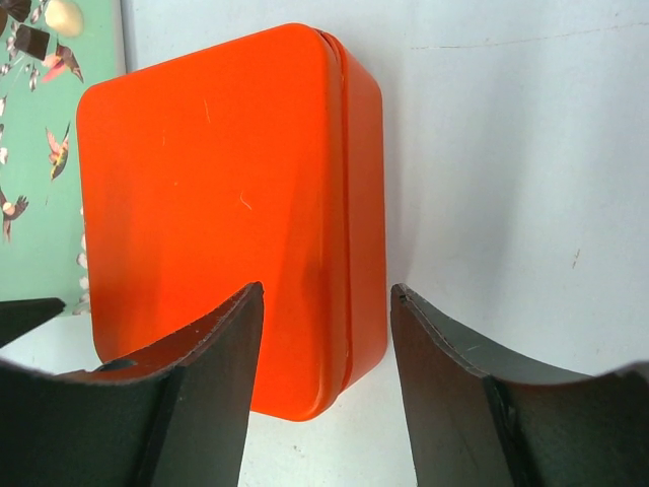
How much does the wrist need to advance for the fingertips to be even with the orange box @ (230, 156)?
1. 43 mm
2. 25 mm
3. 76 mm
Answer: 3. 76 mm
How far to the side of the end effector does the orange box @ (230, 156) lie?
1. 47 mm to the left
2. 47 mm to the right
Answer: 1. 47 mm to the left
